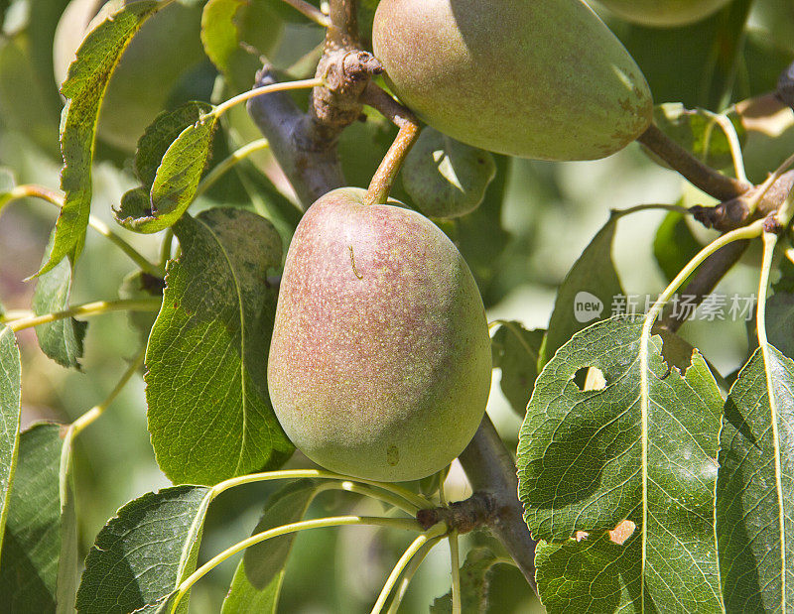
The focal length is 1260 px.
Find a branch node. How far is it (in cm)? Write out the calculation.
Location: (462, 514)
Edge pixels: (417, 520), (495, 508)
Apparent span = sqrt((495 - 417)**2 + (520 - 508)**2) = 79 px
Physical span ~ 2.1 cm
Distance = focal length * physical span / apparent span = 1260 * 2.1 / 79 = 33.5 cm
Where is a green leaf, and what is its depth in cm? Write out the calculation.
Location: (215, 351)
Edge pixels: (207, 482), (225, 208)
Apparent span = sqrt((225 - 207)**2 + (482 - 208)**2) = 275 px
Physical span ~ 7.2 cm
Distance = focal length * physical span / apparent span = 1260 * 7.2 / 275 = 33.0 cm
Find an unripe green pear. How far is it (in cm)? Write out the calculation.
Location: (377, 342)
Edge pixels: (355, 189), (397, 479)
Apparent span = sqrt((397 - 355)**2 + (479 - 189)**2) = 293 px
Physical span ~ 6.8 cm
Distance = focal length * physical span / apparent span = 1260 * 6.8 / 293 = 29.2 cm
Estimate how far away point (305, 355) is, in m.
0.295
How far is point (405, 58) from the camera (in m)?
0.304
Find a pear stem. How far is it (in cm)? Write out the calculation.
Location: (395, 148)
Edge pixels: (384, 202), (393, 98)
Apparent span = sqrt((393 - 384)**2 + (202 - 98)**2) = 104 px
Physical span ~ 2.6 cm
Distance = focal length * physical span / apparent span = 1260 * 2.6 / 104 = 31.5 cm
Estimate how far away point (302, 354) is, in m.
0.296
